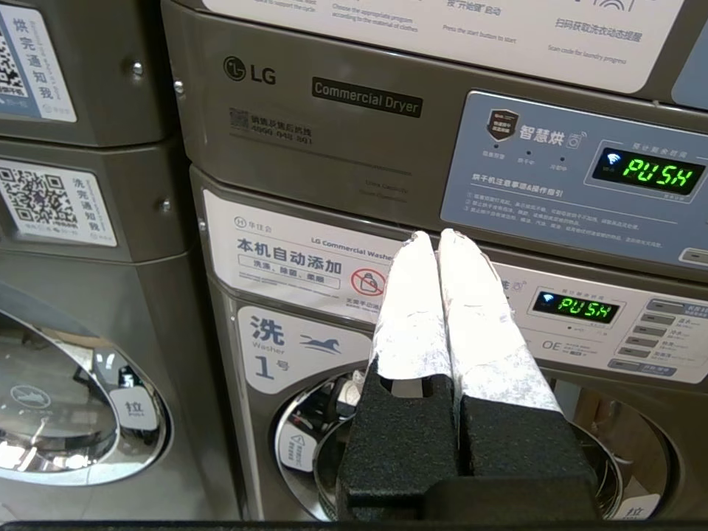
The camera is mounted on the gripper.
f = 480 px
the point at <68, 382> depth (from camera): 0.70 m.
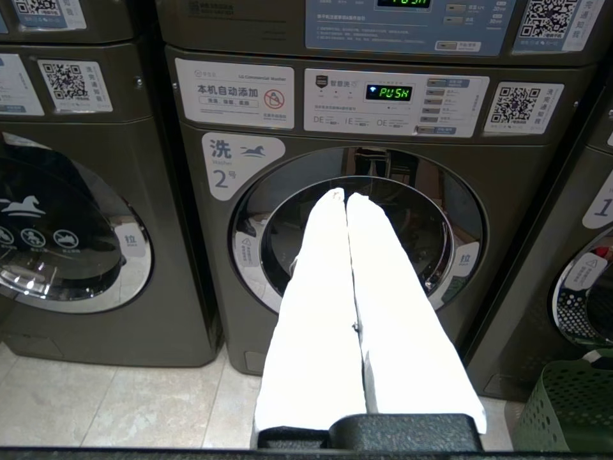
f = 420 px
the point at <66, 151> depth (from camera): 0.78 m.
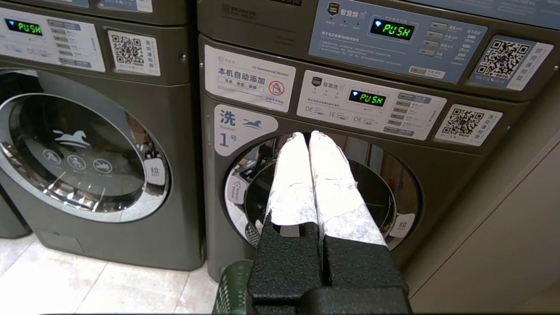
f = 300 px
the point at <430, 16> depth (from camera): 0.49 m.
